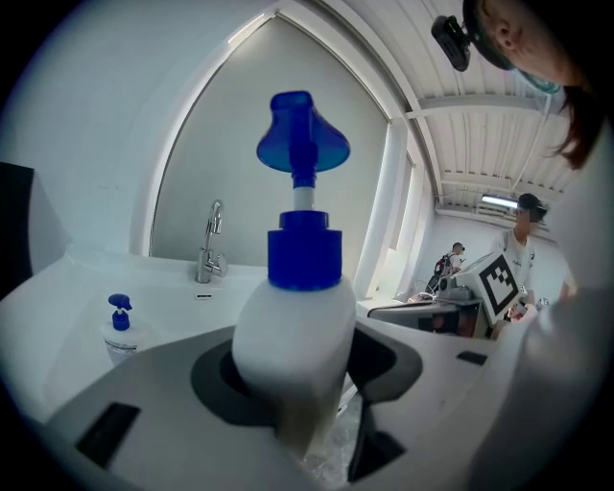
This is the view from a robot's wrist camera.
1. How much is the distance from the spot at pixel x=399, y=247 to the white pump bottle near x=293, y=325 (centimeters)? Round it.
244 cm
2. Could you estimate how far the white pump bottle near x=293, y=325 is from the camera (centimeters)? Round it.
6 cm
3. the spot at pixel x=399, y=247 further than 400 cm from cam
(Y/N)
N
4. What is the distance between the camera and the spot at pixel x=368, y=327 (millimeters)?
79 mm
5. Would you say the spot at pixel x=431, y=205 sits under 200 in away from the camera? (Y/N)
Y
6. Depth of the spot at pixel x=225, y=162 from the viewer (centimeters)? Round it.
53 cm
